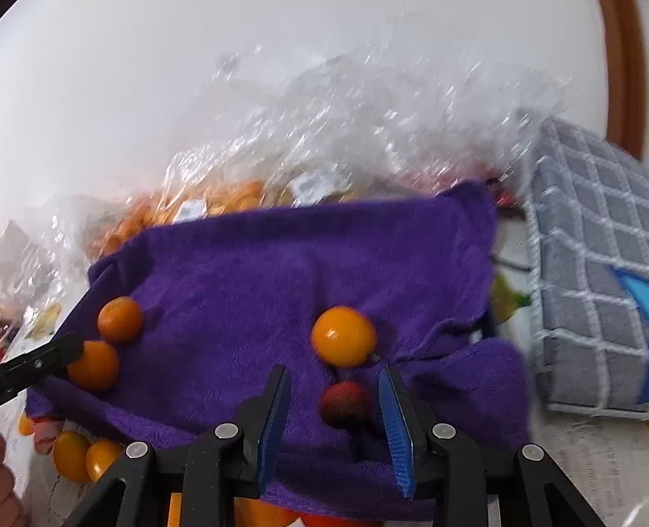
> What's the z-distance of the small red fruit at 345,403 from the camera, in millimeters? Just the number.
118
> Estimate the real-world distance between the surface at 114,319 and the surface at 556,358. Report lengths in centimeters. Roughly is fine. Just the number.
29
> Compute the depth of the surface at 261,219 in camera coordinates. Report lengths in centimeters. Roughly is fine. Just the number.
27
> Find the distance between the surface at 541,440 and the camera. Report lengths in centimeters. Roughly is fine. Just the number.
10
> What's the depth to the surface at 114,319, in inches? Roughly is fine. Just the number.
8
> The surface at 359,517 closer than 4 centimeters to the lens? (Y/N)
N
